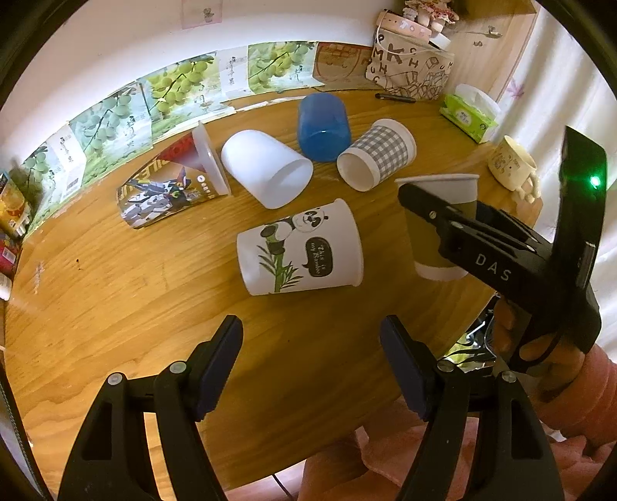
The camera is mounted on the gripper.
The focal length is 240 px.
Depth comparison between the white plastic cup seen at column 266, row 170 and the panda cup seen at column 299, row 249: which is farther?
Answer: white plastic cup
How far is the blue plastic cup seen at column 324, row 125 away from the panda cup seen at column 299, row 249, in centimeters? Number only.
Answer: 17.5
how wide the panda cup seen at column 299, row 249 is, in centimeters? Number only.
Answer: 5.7
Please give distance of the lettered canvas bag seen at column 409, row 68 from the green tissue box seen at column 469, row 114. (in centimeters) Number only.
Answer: 17.1
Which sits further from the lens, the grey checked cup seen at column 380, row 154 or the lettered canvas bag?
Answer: lettered canvas bag
